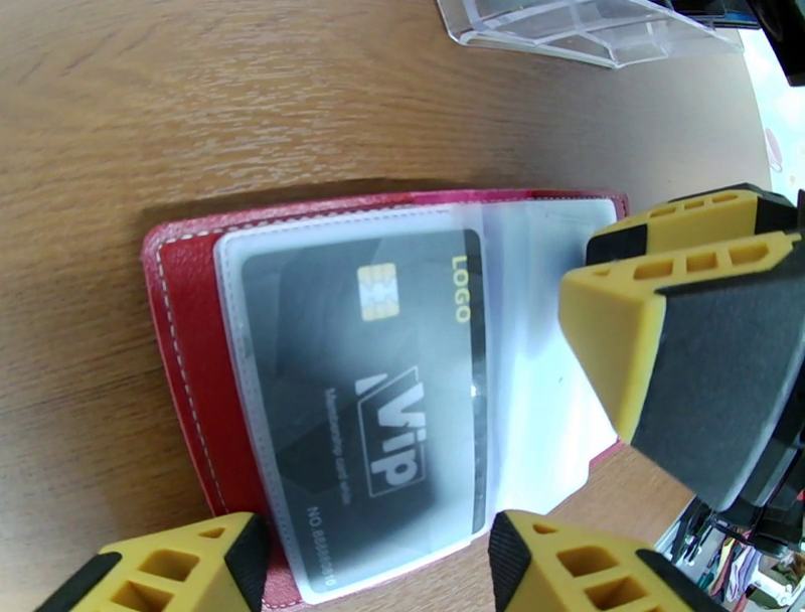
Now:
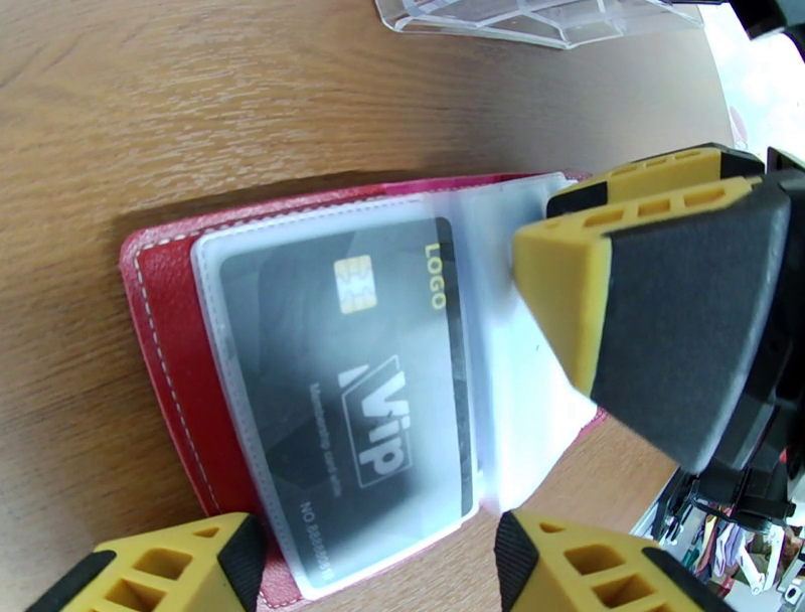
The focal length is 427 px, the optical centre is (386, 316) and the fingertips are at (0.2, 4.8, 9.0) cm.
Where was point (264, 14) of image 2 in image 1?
[338, 19]
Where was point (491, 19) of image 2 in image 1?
[549, 37]
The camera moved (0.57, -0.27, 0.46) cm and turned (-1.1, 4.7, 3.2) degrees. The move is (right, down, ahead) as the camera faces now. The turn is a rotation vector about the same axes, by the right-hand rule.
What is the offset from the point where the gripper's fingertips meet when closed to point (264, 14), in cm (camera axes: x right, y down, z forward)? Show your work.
Same point in image 1: (338, 19)
Lens distortion: too large to triangulate
Depth by eye ≈ 7.4 cm
Right of the camera ≈ -2.8 cm
Down from the camera ≈ -6.8 cm
Offset = (right, down, depth) − fingertips = (-2.8, -6.8, 7.4) − (0.2, 4.8, 9.0) = (-3.0, -11.6, -1.6) cm
Would the fingertips close on that exact spot? no
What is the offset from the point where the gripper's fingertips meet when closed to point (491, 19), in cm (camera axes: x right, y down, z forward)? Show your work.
Same point in image 1: (549, 37)
Lens distortion: small
Corrected for the turn = (549, 37) rotated by (1.1, -4.7, -3.2) degrees = (496, 25)
Parallax in y = 25 − 19 = 6 px, too small to triangulate
Depth by eye ≈ 9.5 cm
Right of the camera ≈ 3.0 cm
Down from the camera ≈ -8.5 cm
Offset = (right, down, depth) − fingertips = (3.0, -8.5, 9.5) − (0.2, 4.8, 9.0) = (2.8, -13.3, 0.5) cm
Would the fingertips close on that exact spot? no
